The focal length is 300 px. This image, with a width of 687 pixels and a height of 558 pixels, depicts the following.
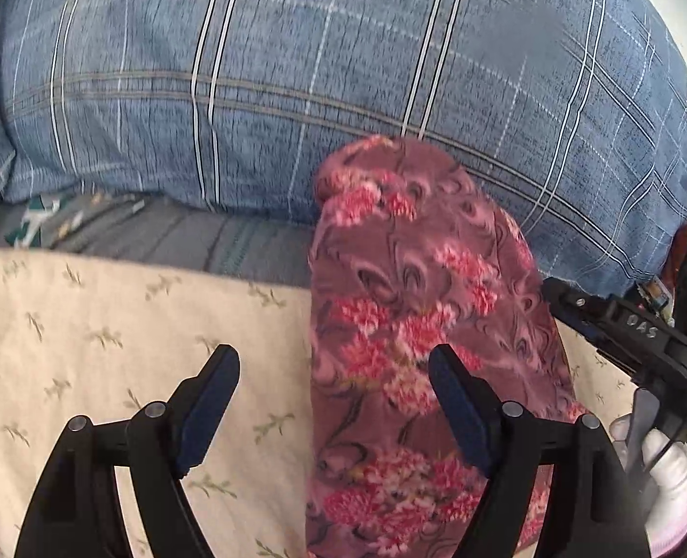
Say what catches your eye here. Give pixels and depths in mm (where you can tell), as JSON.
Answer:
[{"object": "cream sprigged sheet", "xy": [80, 340]}, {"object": "pink floral garment", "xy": [411, 320]}, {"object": "blue plaid pillow", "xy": [299, 72], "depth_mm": 199}]

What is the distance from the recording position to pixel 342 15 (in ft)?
0.55

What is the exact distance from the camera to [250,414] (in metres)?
0.13

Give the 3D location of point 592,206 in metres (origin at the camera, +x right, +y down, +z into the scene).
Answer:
(0.332, -0.093, 0.286)

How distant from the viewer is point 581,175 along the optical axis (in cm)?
26.3

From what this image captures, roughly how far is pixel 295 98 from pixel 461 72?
0.486 ft

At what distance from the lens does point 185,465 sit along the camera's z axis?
5.7 cm

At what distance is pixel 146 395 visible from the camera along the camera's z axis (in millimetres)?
119

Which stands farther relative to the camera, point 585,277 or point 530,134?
point 585,277

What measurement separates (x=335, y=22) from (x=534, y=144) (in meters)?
0.23

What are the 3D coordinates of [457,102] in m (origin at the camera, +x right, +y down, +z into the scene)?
(0.102, -0.157, 0.220)

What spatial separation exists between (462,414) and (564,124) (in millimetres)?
328

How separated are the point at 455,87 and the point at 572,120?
0.15m

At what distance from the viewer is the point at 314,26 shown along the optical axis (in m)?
0.17

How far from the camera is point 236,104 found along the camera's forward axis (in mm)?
209

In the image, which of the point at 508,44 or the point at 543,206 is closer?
the point at 508,44

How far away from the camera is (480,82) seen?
20.7cm
